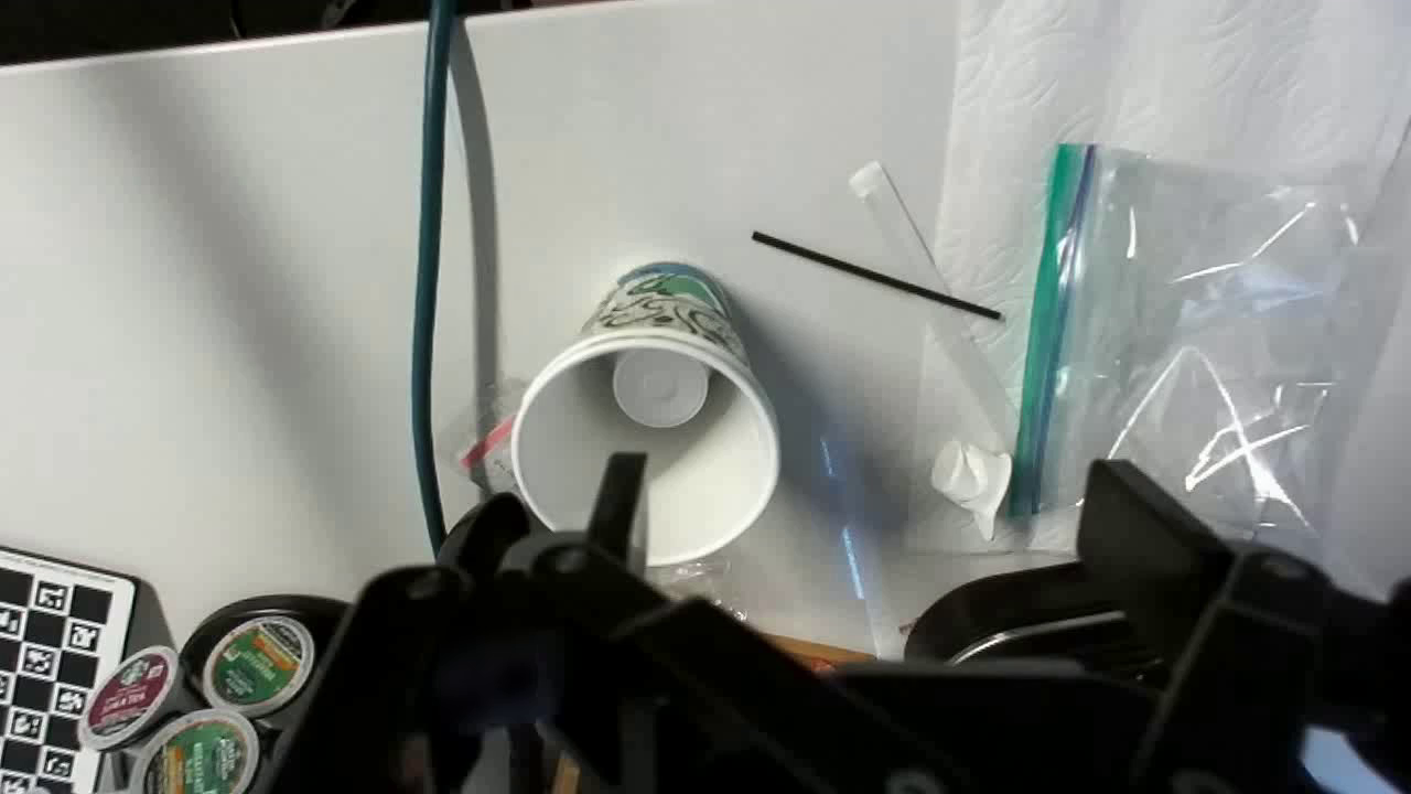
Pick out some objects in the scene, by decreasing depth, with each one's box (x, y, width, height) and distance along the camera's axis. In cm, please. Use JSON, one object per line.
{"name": "black and white checkered board", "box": [0, 549, 137, 245], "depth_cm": 45.3}
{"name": "black plastic object", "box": [180, 594, 168, 140], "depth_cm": 45.2}
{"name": "black plastic object", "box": [905, 562, 262, 124], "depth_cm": 41.8}
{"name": "clear plastic wrapper", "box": [437, 378, 90, 119], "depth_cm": 41.2}
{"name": "white plastic cap", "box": [931, 439, 81, 101], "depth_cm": 40.0}
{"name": "clear ziplock bag", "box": [1011, 146, 355, 406], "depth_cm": 37.5}
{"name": "white plastic cap", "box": [613, 348, 97, 80], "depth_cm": 36.8}
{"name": "white plastic cap", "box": [849, 161, 41, 37], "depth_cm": 34.6}
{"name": "white paper towel", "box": [935, 0, 476, 404], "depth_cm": 32.7}
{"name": "white paper cup", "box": [511, 264, 268, 302], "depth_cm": 31.7}

